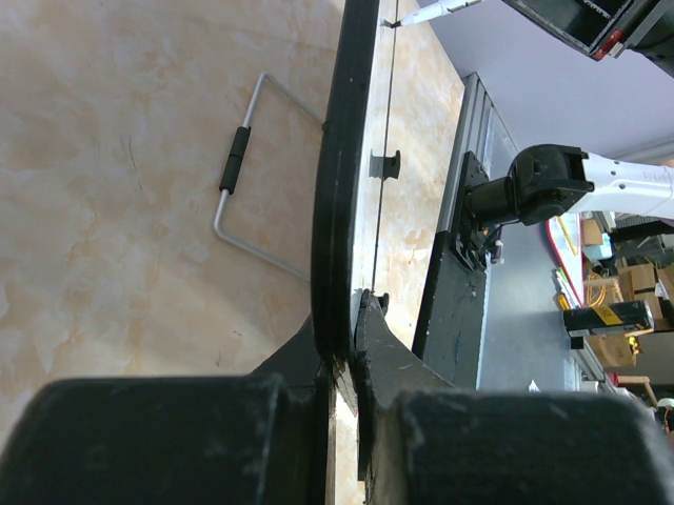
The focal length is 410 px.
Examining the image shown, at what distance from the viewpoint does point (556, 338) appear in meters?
0.786

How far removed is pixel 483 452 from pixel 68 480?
0.031 metres

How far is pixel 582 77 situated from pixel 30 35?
79.1 centimetres

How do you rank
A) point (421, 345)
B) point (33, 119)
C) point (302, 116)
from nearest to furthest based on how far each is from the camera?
point (33, 119), point (302, 116), point (421, 345)

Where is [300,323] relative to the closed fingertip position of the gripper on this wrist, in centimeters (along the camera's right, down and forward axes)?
(-3.3, 3.5, 16.6)

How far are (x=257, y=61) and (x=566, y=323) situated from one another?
2.516ft

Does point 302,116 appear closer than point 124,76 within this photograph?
No

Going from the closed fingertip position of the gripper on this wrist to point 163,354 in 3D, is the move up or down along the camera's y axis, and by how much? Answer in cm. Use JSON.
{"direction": "down", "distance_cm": 3.8}

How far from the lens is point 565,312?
826mm

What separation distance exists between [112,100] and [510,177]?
46.8 cm

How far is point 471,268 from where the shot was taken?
551 mm

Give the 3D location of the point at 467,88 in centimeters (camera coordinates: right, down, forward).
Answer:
(22.0, -29.1, 72.3)

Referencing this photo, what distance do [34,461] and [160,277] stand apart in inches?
8.77

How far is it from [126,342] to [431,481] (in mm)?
226

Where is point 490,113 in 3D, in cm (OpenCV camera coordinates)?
(27.5, -26.1, 76.0)

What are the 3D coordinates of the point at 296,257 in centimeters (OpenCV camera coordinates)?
(-3.6, 0.3, 32.4)

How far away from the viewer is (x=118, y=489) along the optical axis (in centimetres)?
2.9

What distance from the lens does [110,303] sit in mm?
214

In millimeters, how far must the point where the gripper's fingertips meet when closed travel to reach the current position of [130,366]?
138

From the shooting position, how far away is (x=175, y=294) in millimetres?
243

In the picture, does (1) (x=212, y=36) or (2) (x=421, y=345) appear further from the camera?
(2) (x=421, y=345)

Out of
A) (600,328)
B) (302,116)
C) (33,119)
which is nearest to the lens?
(33,119)

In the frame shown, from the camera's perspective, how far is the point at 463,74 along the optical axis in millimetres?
758

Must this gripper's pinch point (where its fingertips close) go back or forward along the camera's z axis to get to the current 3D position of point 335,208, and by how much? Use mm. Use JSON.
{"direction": "back", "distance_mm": 79}

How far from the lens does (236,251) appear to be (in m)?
0.282

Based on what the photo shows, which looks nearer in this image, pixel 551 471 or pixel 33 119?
pixel 551 471

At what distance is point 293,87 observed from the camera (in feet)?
1.176
